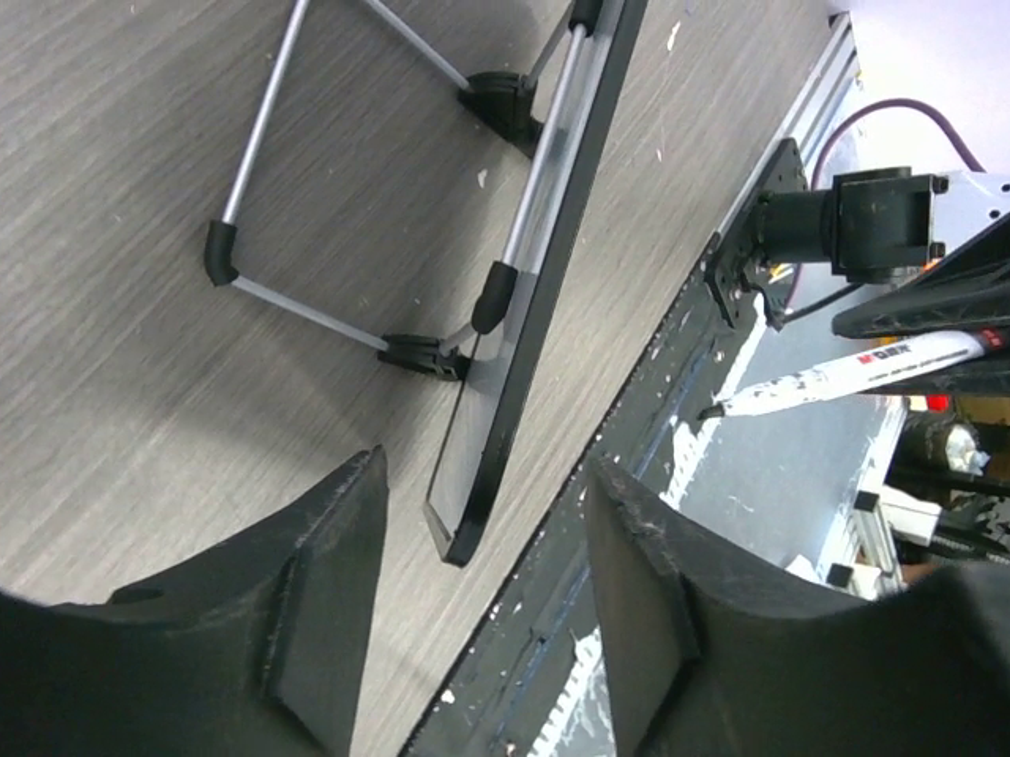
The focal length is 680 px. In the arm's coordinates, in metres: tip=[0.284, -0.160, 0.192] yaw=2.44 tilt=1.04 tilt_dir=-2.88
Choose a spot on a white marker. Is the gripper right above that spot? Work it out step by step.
White marker: at (909, 358)
Where the gripper would land: (482, 464)
Gap right in the image ≈ 0.108 m
Gap up in the image ≈ 0.021 m
Image right, in the arm's axes = (cos(yaw), sin(yaw)) = (cos(2.44), sin(2.44)) = (-0.764, 0.645)
Image up, in the arm's axes = (-sin(yaw), cos(yaw)) = (-0.645, -0.764)
Move = gap right × image right + gap up × image up = 0.108 × (-0.764, 0.645) + 0.021 × (-0.645, -0.764) = (-0.096, 0.054) m
New position = tip + move = (0.284, -0.160) + (-0.096, 0.054) = (0.188, -0.106) m
Length of the move = √((-0.096)² + 0.054²) = 0.110 m
Lined up (within 0.02 m)? 0.110 ≥ 0.02, so no
